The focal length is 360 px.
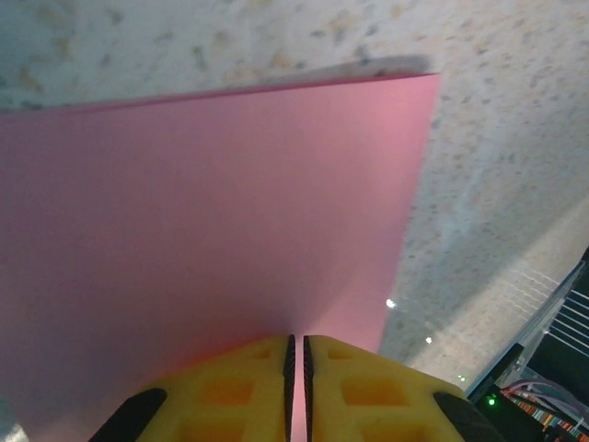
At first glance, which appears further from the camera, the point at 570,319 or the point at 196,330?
the point at 570,319

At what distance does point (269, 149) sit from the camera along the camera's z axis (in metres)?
0.067

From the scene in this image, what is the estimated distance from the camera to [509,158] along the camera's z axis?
5.97 inches

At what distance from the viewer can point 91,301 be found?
0.193ft

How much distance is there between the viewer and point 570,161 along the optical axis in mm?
219

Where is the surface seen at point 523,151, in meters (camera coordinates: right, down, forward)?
(0.102, -0.031, 0.158)

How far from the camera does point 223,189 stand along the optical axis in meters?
0.065

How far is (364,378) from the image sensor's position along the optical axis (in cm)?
6.9

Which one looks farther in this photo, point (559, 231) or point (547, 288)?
point (547, 288)

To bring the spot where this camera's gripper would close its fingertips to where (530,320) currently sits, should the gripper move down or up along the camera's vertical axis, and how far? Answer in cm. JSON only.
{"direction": "down", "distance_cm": 9.4}

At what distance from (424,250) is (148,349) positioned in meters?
0.104

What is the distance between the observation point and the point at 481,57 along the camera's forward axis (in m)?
0.102

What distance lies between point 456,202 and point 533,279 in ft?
0.846

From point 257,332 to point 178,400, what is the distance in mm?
32

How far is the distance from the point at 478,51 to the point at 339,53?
0.054m

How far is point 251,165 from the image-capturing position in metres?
0.066

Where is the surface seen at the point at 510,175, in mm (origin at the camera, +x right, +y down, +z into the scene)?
(98, -20, 161)

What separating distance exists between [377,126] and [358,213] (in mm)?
23

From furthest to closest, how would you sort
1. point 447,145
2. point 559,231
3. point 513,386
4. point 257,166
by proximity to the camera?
point 513,386
point 559,231
point 447,145
point 257,166

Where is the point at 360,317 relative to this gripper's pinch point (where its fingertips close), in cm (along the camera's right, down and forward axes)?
(2.2, 0.0, 3.2)

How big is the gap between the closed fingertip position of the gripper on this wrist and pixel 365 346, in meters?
0.057

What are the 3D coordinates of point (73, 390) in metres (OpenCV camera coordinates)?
(-0.040, 0.031, 0.065)

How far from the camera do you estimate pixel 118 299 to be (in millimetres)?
62

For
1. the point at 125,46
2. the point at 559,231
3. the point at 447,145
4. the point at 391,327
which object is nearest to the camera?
the point at 125,46

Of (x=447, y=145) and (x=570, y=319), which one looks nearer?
(x=447, y=145)

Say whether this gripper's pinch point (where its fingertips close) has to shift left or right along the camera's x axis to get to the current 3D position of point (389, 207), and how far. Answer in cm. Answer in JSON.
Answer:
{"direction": "right", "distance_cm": 2.6}
